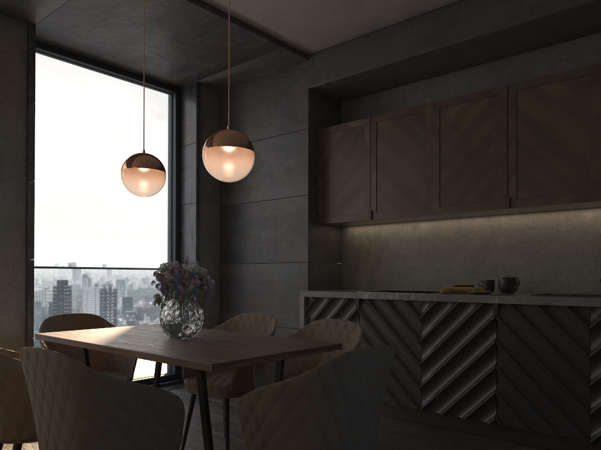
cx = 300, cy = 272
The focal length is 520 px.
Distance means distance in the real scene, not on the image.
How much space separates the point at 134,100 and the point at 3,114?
136 centimetres

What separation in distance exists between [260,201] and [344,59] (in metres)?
1.49

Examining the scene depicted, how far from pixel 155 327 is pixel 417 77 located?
2.98 meters

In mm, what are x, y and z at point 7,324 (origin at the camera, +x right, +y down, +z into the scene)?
(-2171, 389, 3838)

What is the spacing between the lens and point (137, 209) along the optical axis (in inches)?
195

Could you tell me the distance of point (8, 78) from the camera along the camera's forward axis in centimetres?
385

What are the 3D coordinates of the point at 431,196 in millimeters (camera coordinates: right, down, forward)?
(1003, -584, 3982)

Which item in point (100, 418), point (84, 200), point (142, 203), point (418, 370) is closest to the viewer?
point (100, 418)

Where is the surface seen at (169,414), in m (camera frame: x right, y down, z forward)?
(-0.47, 0.51, 1.86)

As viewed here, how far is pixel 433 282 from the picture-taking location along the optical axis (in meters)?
4.34

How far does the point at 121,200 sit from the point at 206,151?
111 inches

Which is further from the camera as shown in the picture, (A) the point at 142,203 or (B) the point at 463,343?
(A) the point at 142,203

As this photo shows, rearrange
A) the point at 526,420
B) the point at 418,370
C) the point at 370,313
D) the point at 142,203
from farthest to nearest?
the point at 142,203
the point at 370,313
the point at 418,370
the point at 526,420

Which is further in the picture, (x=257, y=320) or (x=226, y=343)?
(x=257, y=320)

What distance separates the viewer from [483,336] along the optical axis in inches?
138

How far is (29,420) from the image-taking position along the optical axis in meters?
2.13

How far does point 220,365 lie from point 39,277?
10.1 feet

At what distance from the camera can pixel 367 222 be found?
4.53 meters

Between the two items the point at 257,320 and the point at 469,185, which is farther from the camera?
the point at 469,185

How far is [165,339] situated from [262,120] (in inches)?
121

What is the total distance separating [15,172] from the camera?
388cm

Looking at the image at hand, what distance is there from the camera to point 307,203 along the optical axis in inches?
182

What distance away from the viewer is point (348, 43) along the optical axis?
4336 mm
